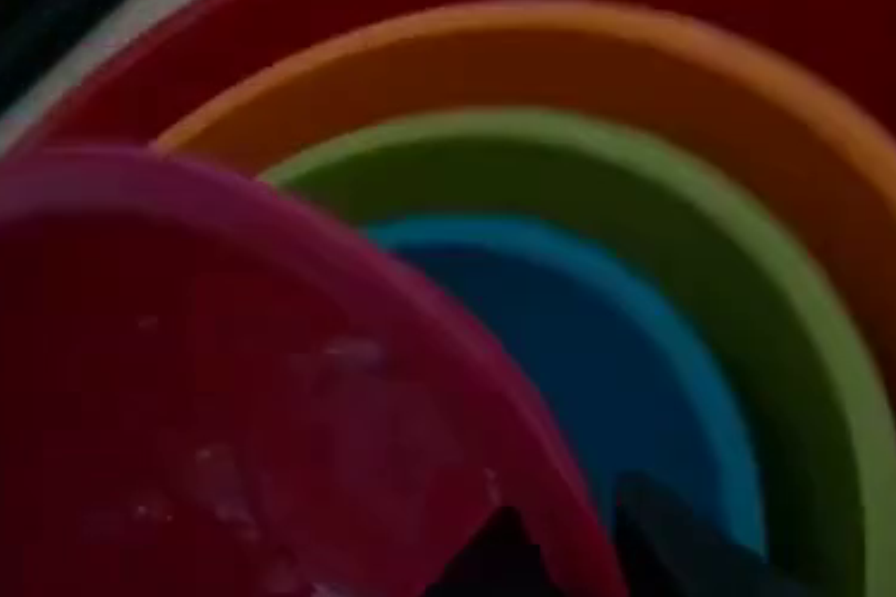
### Left/right offset of the blue bowl at x=622, y=364 with respect to the end effector?
right by 0.016 m

### Which way should the end effector shift to line up with the yellow-green at x=787, y=342, left or right?
right

### Report the yellow-green at x=787, y=342's offset above or below the gripper's aim line in the gripper's frame.
up by 0.006 m

### Ignoring left-right and up-down, how far ahead of the fingers along the tool axis is the yellow-green at x=787, y=342?
0.051 m

